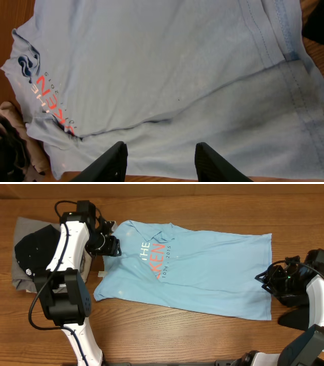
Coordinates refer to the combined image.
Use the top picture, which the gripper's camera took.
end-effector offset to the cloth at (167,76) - 0 inches right, 0 inches up and 5 inches forward
